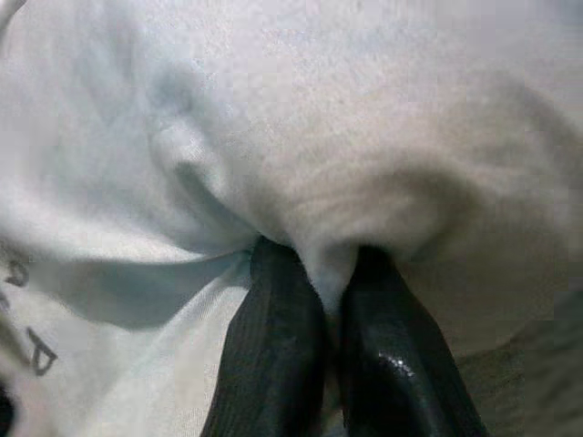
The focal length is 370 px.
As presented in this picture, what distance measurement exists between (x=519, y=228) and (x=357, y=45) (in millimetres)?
47

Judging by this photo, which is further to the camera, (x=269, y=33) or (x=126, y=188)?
(x=126, y=188)

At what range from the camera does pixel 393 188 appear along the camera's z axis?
59 mm

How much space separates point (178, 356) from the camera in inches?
4.04

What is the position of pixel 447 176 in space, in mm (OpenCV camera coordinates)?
(26, -6, 61)

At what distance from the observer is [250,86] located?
6.7cm

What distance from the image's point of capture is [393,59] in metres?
0.07

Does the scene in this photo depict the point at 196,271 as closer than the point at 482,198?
No

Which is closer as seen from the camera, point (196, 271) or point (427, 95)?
point (427, 95)

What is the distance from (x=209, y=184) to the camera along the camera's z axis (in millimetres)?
74

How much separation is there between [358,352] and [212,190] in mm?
40

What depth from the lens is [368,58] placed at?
0.07 metres

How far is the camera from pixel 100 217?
0.12 m

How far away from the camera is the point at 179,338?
0.345 feet

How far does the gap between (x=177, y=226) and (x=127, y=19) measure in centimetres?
5.4

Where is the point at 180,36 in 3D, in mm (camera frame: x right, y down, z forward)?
(-24, -38, 79)

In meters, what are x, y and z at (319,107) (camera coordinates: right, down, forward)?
(0.005, -0.018, 0.063)

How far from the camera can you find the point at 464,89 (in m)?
0.07

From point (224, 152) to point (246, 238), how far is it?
0.03 meters

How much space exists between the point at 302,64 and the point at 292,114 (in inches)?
0.44

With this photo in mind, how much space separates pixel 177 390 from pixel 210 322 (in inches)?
0.73
